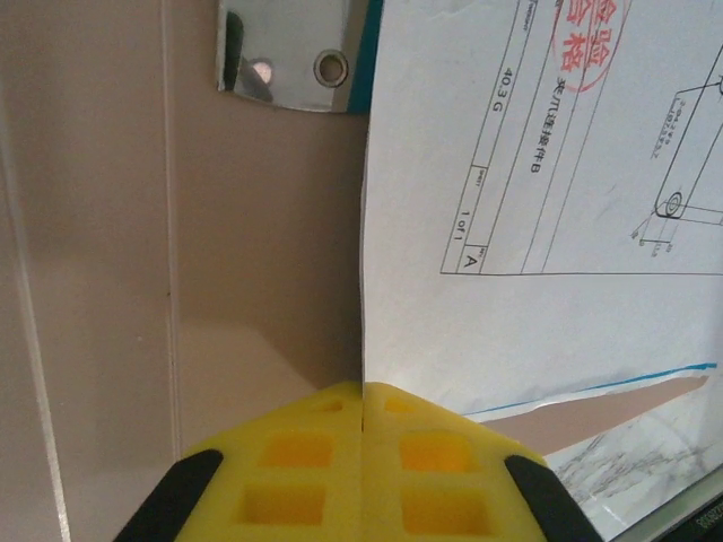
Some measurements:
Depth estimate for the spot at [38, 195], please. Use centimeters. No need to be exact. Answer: Roughly 6cm.
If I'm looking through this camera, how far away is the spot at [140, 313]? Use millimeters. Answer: I'd estimate 76mm.
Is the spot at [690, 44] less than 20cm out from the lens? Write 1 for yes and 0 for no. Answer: 1
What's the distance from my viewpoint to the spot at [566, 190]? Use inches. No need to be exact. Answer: The camera is 4in from the spot at [566, 190].
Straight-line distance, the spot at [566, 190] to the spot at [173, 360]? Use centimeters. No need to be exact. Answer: 10cm or so.
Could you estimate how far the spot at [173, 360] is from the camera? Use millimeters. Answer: Looks like 82mm.
